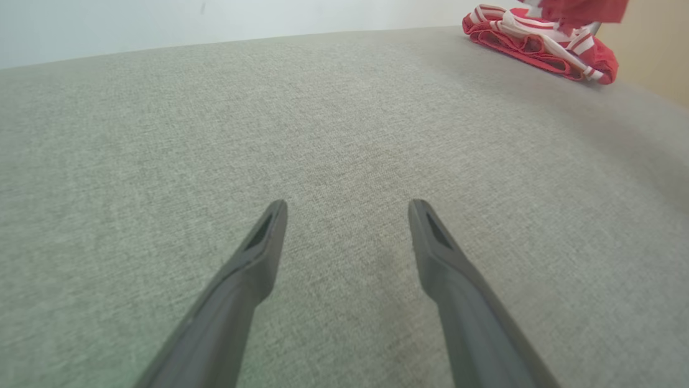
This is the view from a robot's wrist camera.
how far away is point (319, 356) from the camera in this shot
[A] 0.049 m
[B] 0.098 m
B
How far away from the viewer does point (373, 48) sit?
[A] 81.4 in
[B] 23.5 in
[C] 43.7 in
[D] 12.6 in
D
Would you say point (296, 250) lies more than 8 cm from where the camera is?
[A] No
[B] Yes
B
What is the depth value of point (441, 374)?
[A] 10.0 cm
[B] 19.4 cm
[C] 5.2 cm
A
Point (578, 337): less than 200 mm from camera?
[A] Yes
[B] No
A
